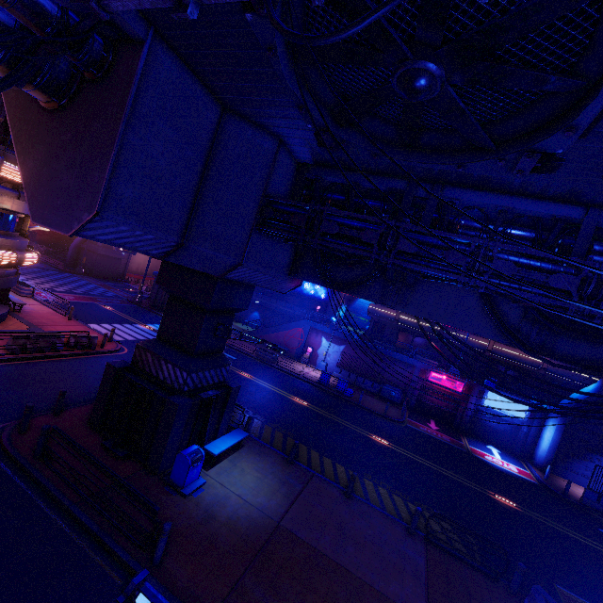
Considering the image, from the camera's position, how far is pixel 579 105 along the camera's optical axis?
14.2ft

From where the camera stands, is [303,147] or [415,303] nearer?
[303,147]

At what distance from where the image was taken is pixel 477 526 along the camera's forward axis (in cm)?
1436

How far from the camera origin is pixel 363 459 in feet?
56.3

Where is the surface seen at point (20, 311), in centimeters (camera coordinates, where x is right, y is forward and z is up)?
(-2026, 2172, -71)

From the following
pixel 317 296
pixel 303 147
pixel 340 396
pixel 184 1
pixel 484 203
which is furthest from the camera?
pixel 317 296

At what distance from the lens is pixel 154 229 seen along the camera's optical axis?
8828 millimetres

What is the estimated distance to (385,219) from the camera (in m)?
9.11

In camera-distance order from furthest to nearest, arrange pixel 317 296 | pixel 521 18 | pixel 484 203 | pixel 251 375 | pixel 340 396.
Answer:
pixel 317 296 > pixel 340 396 > pixel 251 375 > pixel 484 203 > pixel 521 18

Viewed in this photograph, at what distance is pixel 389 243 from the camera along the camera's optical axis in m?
9.26

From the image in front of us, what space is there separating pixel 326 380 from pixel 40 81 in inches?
1023

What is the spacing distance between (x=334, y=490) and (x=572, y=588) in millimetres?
10165

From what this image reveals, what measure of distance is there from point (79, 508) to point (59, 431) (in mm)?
2433

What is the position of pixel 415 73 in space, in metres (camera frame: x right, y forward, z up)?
(1.71, 4.50, 3.40)

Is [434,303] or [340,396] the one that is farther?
[340,396]

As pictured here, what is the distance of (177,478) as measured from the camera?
10.5m

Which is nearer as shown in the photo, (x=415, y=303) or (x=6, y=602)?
(x=6, y=602)

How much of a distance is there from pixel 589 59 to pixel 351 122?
3702 mm

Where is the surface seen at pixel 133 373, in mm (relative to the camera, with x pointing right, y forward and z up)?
(-6820, 12227, -2923)

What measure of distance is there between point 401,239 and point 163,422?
1023 centimetres

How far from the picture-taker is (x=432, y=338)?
35.5 meters

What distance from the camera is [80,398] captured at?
46.6 feet

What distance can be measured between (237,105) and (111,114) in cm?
365
